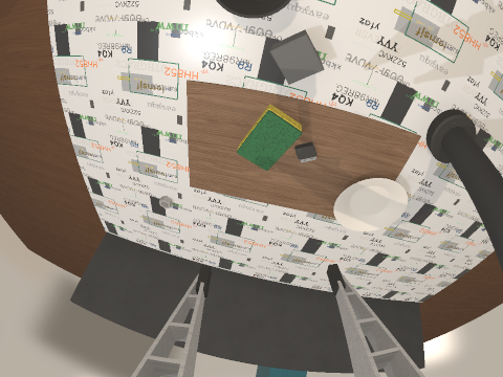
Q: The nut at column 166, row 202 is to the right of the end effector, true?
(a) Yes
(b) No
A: (b)
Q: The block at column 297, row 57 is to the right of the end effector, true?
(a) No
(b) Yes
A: (b)
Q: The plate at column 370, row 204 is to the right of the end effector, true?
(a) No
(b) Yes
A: (b)
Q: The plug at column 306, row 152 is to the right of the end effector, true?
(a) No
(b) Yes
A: (b)
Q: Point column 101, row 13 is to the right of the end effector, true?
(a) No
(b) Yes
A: (a)
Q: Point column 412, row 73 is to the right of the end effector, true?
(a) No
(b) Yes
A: (b)
